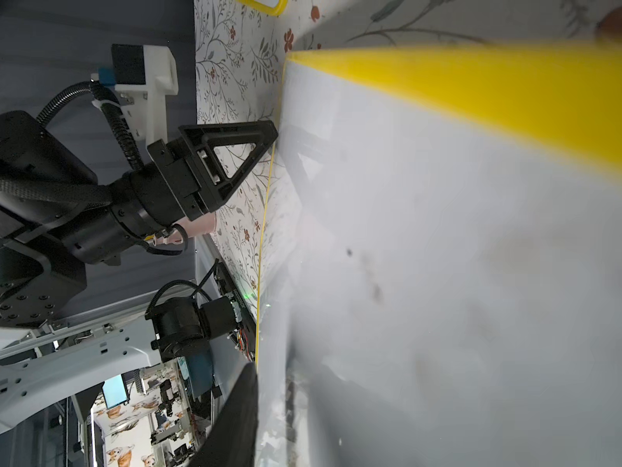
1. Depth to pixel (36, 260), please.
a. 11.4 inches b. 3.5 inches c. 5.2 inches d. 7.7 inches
d
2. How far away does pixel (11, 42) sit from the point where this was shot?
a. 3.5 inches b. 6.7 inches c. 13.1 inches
c
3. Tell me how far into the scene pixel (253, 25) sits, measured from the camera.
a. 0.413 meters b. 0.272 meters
b
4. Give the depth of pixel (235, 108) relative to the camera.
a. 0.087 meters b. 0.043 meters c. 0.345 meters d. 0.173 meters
c
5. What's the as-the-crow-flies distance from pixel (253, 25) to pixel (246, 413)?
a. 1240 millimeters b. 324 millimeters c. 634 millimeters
b
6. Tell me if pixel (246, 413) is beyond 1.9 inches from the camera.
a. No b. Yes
b
